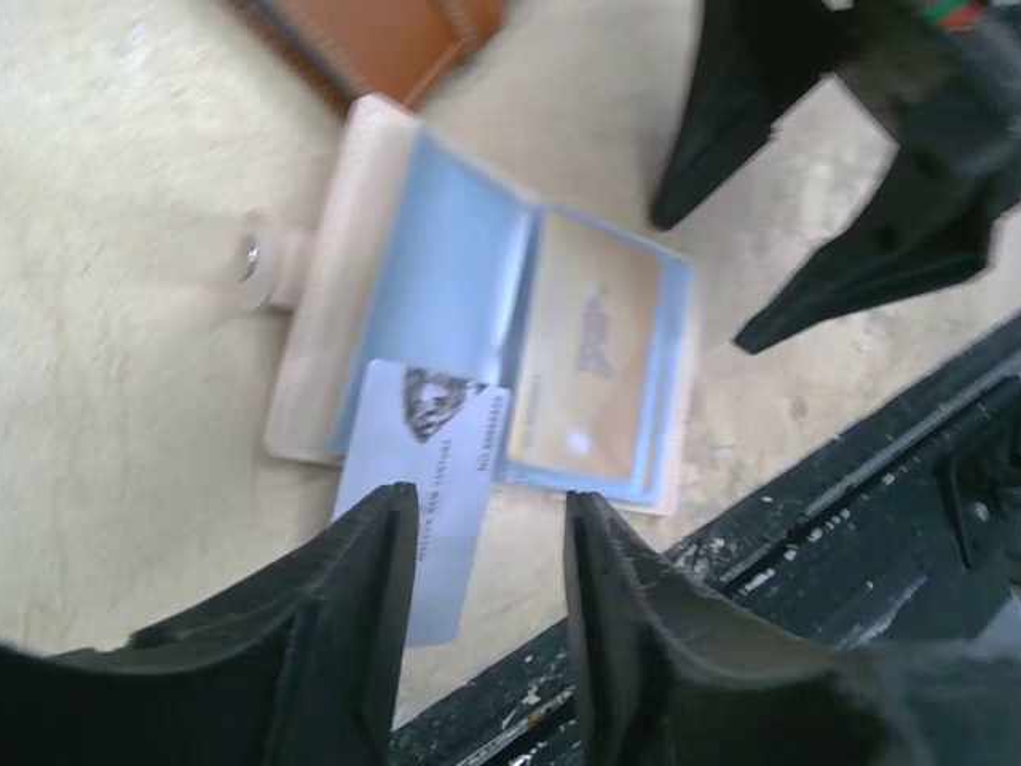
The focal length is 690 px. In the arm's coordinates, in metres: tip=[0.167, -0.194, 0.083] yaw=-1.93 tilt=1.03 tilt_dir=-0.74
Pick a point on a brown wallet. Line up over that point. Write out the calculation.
Brown wallet: pixel (367, 47)
Spot straight below the gripper: (367, 482)
Error right in the picture: about -0.013 m
Error up in the picture: about 0.123 m
Picture right, in the arm's axes = (cos(yaw), sin(yaw)) = (cos(-1.93), sin(-1.93)) = (-0.352, -0.936)
Picture up, in the arm's axes = (-sin(yaw), cos(yaw)) = (0.936, -0.352)
Move = error right * picture right + error up * picture up = -0.013 * (-0.352, -0.936) + 0.123 * (0.936, -0.352) = (0.120, -0.031) m
Goal = tip + move = (0.167, -0.194) + (0.120, -0.031) = (0.287, -0.225) m
Distance to move = sqrt(0.120^2 + (-0.031)^2) = 0.124 m
Lined up before the move (within 0.02 m)? 0.124 >= 0.02, so no
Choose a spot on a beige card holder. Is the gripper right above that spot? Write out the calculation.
Beige card holder: pixel (310, 275)
Spot straight below the gripper: (367, 482)
Error right in the picture: about -0.022 m
Error up in the picture: about 0.060 m
Picture right, in the arm's axes = (cos(yaw), sin(yaw)) = (cos(-1.93), sin(-1.93)) = (-0.352, -0.936)
Picture up, in the arm's axes = (-sin(yaw), cos(yaw)) = (0.936, -0.352)
Move = error right * picture right + error up * picture up = -0.022 * (-0.352, -0.936) + 0.060 * (0.936, -0.352) = (0.064, -0.001) m
Goal = tip + move = (0.167, -0.194) + (0.064, -0.001) = (0.231, -0.195) m
Distance to move = sqrt(0.064^2 + (-0.001)^2) = 0.064 m
Lined up (within 0.02 m)? 0.064 >= 0.02, so no
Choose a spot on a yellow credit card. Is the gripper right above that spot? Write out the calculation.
Yellow credit card: pixel (578, 414)
Spot straight below the gripper: (367, 482)
Error right in the picture: about 0.069 m
Error up in the picture: about 0.023 m
Picture right, in the arm's axes = (cos(yaw), sin(yaw)) = (cos(-1.93), sin(-1.93)) = (-0.352, -0.936)
Picture up, in the arm's axes = (-sin(yaw), cos(yaw)) = (0.936, -0.352)
Move = error right * picture right + error up * picture up = 0.069 * (-0.352, -0.936) + 0.023 * (0.936, -0.352) = (-0.003, -0.073) m
Goal = tip + move = (0.167, -0.194) + (-0.003, -0.073) = (0.164, -0.267) m
Distance to move = sqrt((-0.003)^2 + (-0.073)^2) = 0.073 m
Lined up (within 0.02 m)? 0.073 >= 0.02, so no
